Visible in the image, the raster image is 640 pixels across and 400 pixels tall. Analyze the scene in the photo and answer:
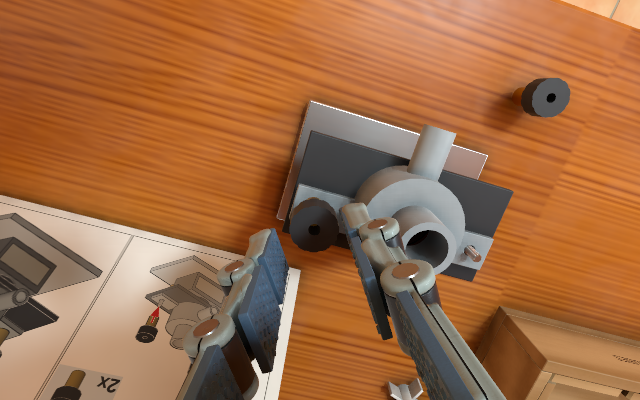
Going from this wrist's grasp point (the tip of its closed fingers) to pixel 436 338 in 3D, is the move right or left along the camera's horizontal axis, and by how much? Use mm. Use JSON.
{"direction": "right", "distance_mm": 29}

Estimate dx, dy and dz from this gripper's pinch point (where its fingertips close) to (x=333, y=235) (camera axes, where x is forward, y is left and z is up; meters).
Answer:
(0.033, -0.010, 0.007)

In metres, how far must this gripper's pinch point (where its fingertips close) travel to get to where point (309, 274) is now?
0.171

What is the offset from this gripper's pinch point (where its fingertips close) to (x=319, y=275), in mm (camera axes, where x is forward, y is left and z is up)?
(166, -2, -43)

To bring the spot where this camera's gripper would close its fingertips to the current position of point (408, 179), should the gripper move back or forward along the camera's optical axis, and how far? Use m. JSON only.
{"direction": "forward", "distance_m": 0.034}

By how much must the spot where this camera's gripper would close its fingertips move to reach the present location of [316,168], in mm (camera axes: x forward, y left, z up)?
(66, 0, 46)

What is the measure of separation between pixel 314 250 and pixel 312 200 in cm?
2.8

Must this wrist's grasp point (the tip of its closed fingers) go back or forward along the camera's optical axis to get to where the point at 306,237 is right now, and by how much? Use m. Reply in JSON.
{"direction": "forward", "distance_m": 0.033}

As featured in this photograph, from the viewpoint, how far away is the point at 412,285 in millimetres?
102

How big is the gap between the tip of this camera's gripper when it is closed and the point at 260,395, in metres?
0.142

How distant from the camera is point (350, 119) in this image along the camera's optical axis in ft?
0.932

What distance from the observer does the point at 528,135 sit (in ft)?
0.995

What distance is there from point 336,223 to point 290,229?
0.082ft

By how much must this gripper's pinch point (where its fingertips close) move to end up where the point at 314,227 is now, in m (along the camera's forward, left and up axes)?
(0.044, 0.000, 0.010)

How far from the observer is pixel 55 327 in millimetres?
247

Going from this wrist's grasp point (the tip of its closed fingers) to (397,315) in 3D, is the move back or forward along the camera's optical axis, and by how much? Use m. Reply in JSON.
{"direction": "back", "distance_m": 0.061}

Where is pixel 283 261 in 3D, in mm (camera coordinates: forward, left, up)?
(185, 18, -31)

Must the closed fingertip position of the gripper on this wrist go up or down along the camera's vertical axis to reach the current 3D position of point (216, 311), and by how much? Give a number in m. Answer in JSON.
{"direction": "down", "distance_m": 0.059}

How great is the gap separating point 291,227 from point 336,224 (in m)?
0.024

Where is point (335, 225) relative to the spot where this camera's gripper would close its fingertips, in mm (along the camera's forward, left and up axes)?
(32, -11, 12)
